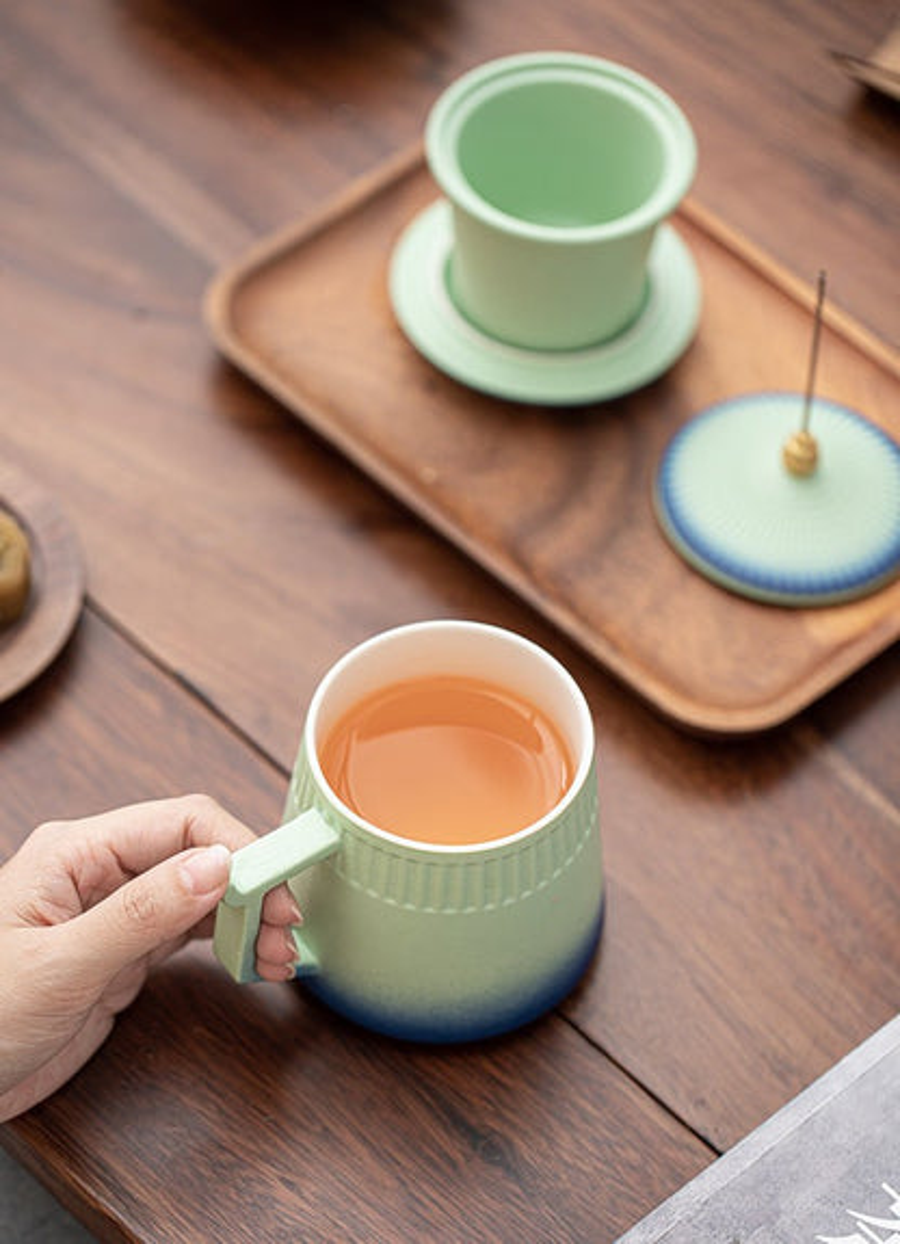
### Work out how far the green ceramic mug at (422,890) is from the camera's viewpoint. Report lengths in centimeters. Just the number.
78.9

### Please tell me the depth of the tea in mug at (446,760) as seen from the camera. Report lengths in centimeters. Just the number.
83.1

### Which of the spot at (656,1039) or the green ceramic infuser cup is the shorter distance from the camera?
spot at (656,1039)

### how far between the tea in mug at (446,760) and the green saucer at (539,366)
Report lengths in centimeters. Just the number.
20.3

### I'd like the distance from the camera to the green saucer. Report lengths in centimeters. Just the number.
98.5

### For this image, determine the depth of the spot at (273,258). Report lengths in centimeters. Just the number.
102.7

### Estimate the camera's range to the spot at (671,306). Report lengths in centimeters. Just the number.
100.2

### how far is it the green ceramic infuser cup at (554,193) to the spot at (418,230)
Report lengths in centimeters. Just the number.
5.1

